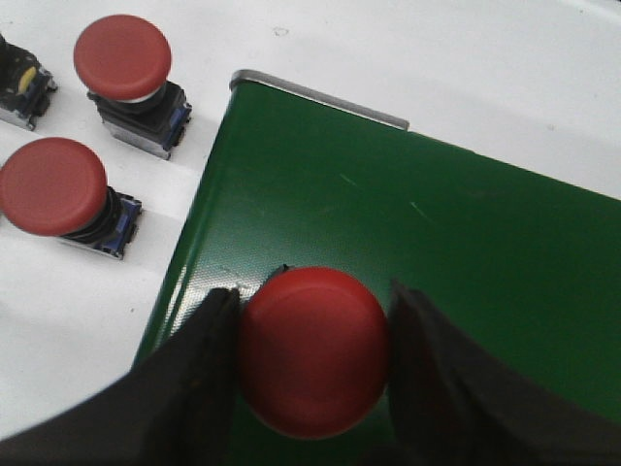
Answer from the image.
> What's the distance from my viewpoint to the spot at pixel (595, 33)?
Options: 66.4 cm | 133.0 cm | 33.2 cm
33.2 cm
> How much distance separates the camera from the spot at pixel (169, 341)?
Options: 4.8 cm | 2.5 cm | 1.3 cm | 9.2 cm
9.2 cm
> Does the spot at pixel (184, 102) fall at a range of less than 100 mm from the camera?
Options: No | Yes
No
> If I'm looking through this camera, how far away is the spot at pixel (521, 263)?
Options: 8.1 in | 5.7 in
8.1 in
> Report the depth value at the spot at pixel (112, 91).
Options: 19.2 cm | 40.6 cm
19.2 cm
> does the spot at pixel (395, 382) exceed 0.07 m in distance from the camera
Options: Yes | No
Yes
